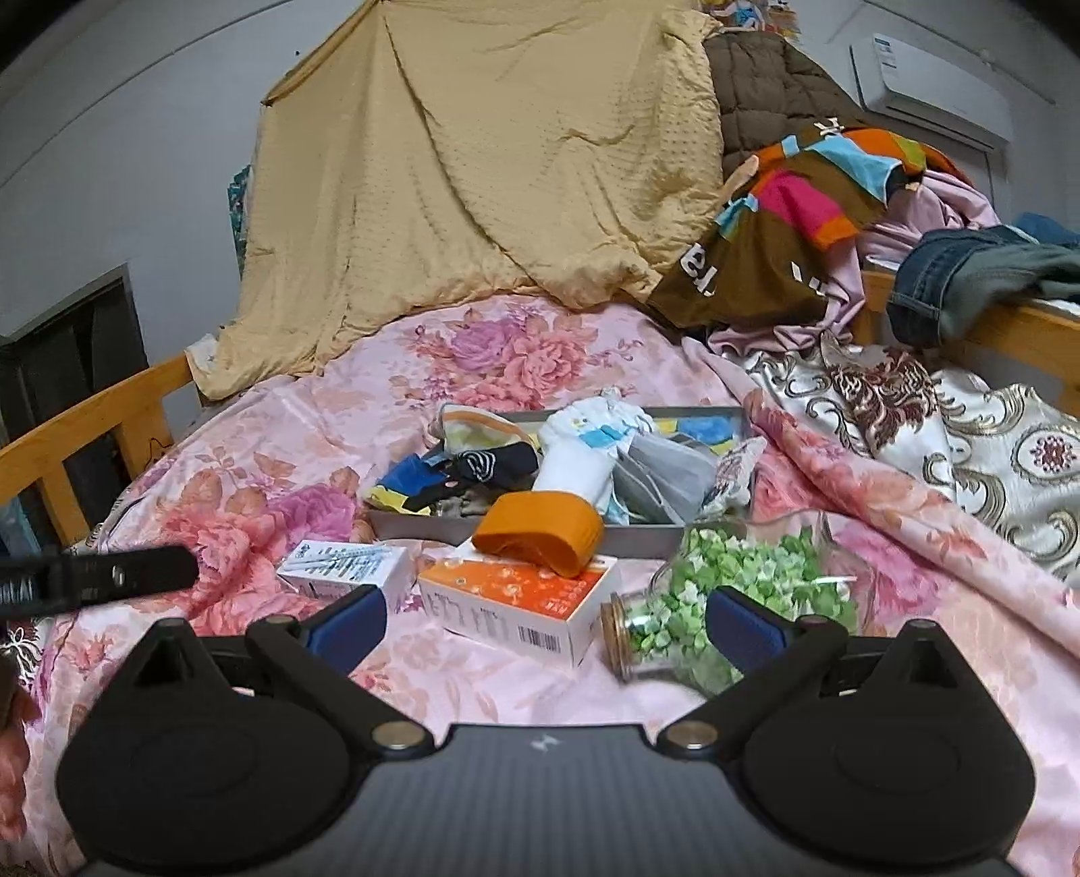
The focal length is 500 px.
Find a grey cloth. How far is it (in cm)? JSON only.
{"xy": [665, 473], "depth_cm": 40.7}
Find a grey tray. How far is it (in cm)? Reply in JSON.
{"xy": [433, 528], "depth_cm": 44.0}
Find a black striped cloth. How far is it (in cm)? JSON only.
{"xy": [493, 466], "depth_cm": 43.2}
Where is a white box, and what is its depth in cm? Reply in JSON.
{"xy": [348, 567], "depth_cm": 37.8}
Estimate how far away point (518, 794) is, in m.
0.046
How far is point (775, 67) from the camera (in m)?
0.691
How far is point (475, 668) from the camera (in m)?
0.308
